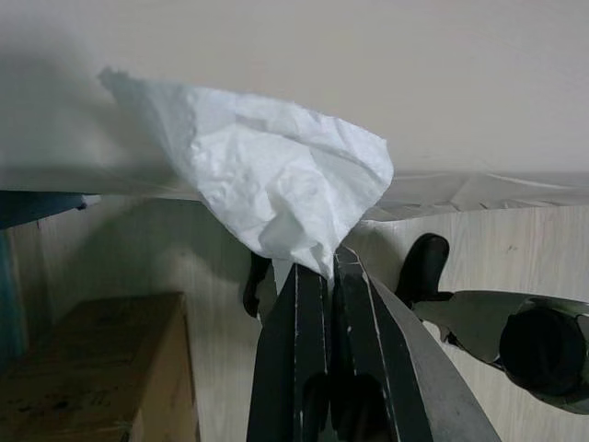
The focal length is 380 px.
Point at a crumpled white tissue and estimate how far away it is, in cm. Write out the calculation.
Position in the image: (268, 179)
Opposite edges: (215, 216), (256, 95)
Span in the image = sqrt((256 - 215)^2 + (216 - 95)^2) = 128 px
True span: about 2.8 cm
Depth = focal length * true span / span in the image = 380 * 2.8 / 128 = 8.3 cm
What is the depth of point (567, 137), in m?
0.25
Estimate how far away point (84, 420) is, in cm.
36.2
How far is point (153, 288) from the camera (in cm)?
66.6
